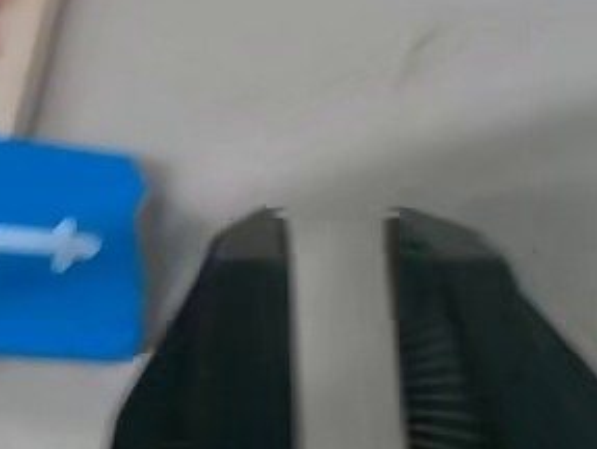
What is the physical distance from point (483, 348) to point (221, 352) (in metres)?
0.02

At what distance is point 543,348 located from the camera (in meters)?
0.07

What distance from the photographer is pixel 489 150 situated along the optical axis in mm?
141

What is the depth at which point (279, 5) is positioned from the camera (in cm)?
14.7

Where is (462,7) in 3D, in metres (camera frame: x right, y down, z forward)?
(0.030, -0.040, 0.149)

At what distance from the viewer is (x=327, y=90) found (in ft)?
0.47

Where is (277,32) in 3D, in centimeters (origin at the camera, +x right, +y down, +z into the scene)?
(-0.4, -3.5, 14.5)

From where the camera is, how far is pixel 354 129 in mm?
140

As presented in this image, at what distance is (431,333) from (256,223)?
0.03 m

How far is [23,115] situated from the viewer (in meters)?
0.13

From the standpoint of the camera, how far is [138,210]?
0.12 meters

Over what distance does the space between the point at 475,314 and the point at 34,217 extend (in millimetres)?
69

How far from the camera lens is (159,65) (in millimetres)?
141

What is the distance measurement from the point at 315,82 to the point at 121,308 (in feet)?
0.17

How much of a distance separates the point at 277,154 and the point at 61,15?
0.154ft

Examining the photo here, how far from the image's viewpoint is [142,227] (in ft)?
0.43

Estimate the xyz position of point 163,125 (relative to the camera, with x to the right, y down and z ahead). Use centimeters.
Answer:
(-2.3, -1.7, 13.8)
